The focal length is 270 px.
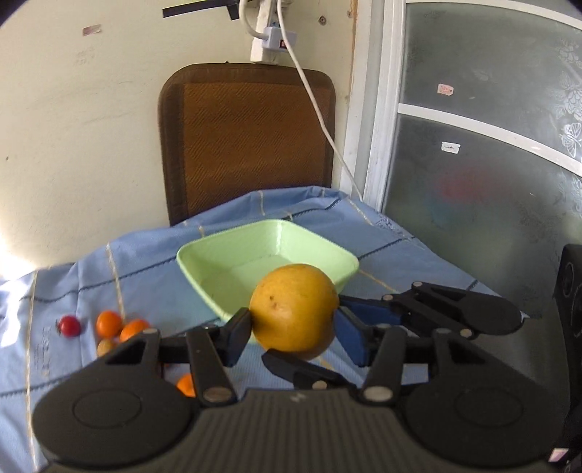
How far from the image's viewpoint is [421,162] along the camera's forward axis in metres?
0.51

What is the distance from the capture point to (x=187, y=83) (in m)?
0.33

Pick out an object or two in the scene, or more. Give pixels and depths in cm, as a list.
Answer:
- green basin (226, 255): 35.8 cm
- small fruits (109, 324): 23.0 cm
- tablecloth (418, 262): 41.2 cm

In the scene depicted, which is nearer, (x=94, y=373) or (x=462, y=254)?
(x=94, y=373)

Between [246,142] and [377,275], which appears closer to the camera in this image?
[377,275]

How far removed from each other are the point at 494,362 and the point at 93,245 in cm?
51.8

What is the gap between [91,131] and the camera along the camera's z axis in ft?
0.96

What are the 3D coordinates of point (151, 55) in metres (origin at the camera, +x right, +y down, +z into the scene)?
(-0.226, -0.300, 0.292)

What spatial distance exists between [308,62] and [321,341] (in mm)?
543

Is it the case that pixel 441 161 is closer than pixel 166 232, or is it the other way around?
pixel 166 232

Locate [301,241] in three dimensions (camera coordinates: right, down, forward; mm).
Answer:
(6, -12, 374)

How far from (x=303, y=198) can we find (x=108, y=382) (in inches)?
21.25

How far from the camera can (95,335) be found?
226mm

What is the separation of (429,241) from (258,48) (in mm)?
523

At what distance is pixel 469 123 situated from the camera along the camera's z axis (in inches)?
15.30

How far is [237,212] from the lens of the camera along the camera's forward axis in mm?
484

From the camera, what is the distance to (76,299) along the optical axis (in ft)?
0.92

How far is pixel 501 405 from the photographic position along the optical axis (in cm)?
4.4
